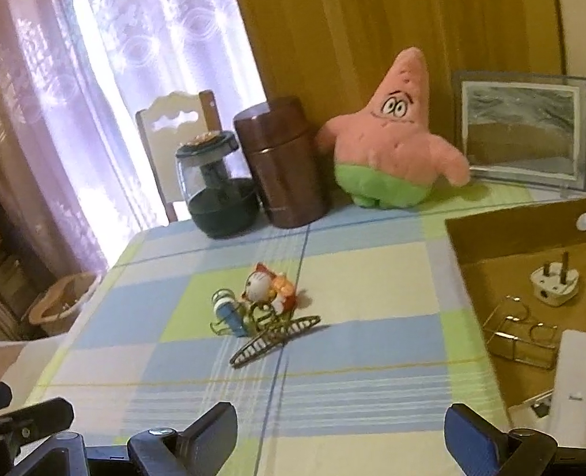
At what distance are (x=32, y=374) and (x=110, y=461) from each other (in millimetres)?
1225

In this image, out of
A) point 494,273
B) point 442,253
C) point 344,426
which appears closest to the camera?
point 344,426

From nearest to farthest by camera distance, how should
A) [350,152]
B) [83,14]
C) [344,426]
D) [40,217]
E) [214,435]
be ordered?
[214,435] < [344,426] < [350,152] < [83,14] < [40,217]

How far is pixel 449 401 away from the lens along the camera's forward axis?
13.13 inches

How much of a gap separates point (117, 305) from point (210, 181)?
252mm

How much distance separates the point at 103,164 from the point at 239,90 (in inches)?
26.41

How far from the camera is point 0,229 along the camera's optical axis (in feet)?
6.531

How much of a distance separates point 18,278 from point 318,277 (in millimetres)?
2159

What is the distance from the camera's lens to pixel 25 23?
1.421 m

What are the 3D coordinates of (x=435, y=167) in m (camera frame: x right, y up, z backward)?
(0.199, 0.105, -0.589)

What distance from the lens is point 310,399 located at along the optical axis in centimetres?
38.7

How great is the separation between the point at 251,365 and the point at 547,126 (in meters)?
0.526

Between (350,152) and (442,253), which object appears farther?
(350,152)

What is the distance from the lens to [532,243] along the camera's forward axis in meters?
0.455

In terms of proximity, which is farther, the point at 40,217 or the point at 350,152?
the point at 40,217

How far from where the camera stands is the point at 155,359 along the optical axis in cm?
50.6

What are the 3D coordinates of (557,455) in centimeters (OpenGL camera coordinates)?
(5.5, -4.4, -7.0)

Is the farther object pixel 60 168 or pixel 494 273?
pixel 60 168

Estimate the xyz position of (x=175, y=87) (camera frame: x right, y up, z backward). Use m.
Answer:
(-0.455, 0.587, -1.554)

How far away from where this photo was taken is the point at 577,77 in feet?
1.626

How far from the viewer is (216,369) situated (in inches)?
18.10

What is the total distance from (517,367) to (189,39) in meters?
1.506

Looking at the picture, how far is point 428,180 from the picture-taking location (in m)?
0.599
